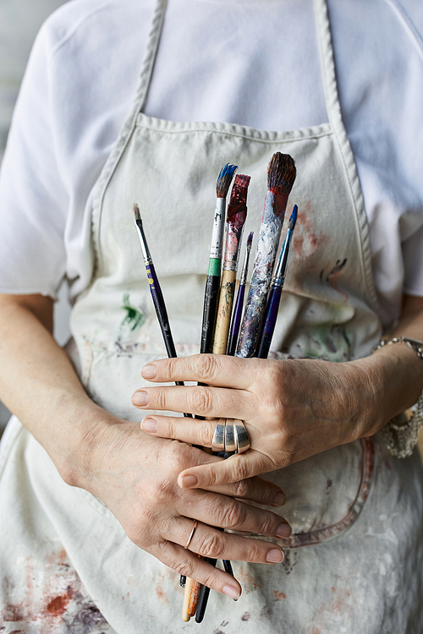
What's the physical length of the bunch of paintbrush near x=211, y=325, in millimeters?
313 millimeters
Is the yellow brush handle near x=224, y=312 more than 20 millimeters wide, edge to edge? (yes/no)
no
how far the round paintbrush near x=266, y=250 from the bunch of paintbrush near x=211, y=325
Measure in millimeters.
65 millimeters
